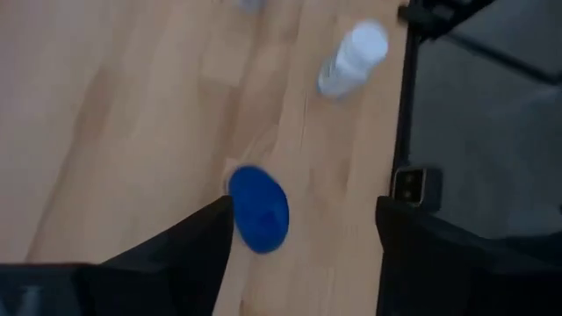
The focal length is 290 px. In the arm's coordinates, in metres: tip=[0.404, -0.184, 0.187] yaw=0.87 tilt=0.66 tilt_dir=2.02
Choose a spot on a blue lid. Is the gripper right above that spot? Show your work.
Blue lid: pixel (259, 209)
Spot straight below the gripper: (253, 220)
Gap right in the picture: about 0.004 m
Gap up in the picture: about 0.008 m
Picture right, in the arm's axes = (cos(yaw), sin(yaw)) = (cos(0.87), sin(0.87)) = (0.645, 0.764)
Picture up, in the arm's axes = (-sin(yaw), cos(yaw)) = (-0.764, 0.645)
Move = gap right * picture right + gap up * picture up = 0.004 * (0.645, 0.764) + 0.008 * (-0.764, 0.645) = (-0.004, 0.008) m
Goal = tip + move = (0.404, -0.184) + (-0.004, 0.008) = (0.400, -0.176) m
Distance to move = sqrt((-0.004)^2 + 0.008^2) = 0.009 m
Lined up (within 0.02 m)? 0.009 < 0.02, so yes
